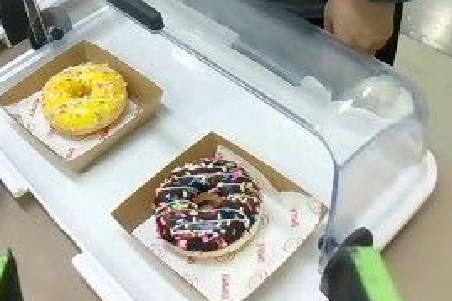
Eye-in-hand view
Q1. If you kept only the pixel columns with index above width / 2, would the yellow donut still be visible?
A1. No

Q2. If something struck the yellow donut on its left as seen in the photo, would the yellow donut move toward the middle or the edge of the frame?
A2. The middle

